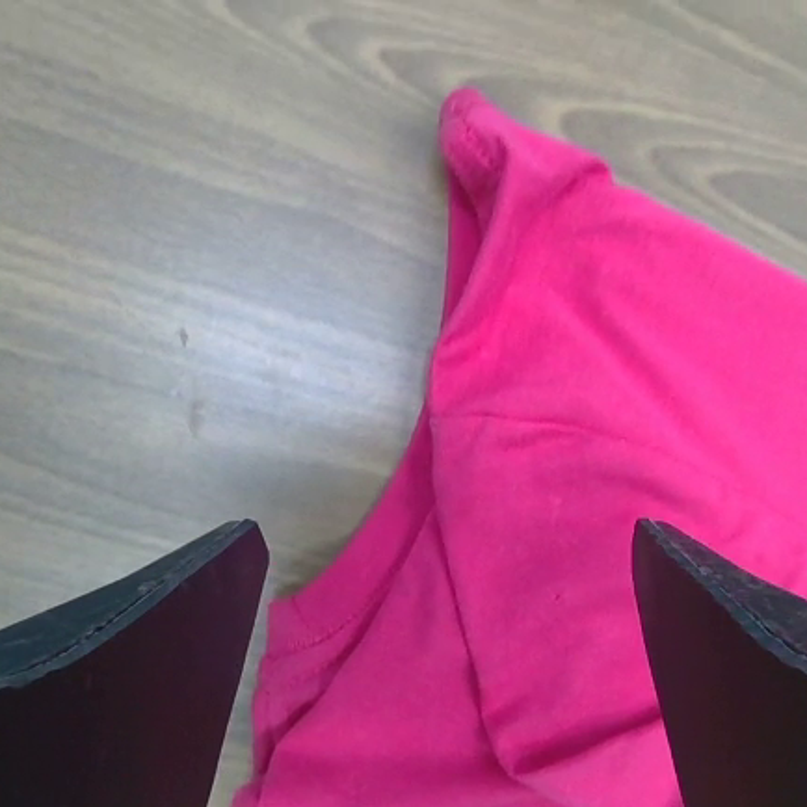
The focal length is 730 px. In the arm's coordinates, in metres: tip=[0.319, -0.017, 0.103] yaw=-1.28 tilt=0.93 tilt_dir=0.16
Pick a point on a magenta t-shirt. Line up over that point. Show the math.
Magenta t-shirt: at (460, 716)
Going straight down, the gripper lands at: (410, 515)
Offset right in the image ≈ 0.016 m
Offset up in the image ≈ -0.065 m
Image right, in the arm's axes = (cos(yaw), sin(yaw)) = (cos(-1.28), sin(-1.28)) = (0.287, -0.958)
Image up, in the arm's axes = (-sin(yaw), cos(yaw)) = (0.958, 0.287)
Move = offset right * image right + offset up * image up = 0.016 * (0.287, -0.958) + (-0.065) * (0.958, 0.287) = (-0.058, -0.034) m
Goal = tip + move = (0.319, -0.017) + (-0.058, -0.034) = (0.261, -0.051) m
Length of the move = sqrt((-0.058)^2 + (-0.034)^2) = 0.067 m
Already lined up (within 0.02 m)? 0.067 >= 0.02, so no
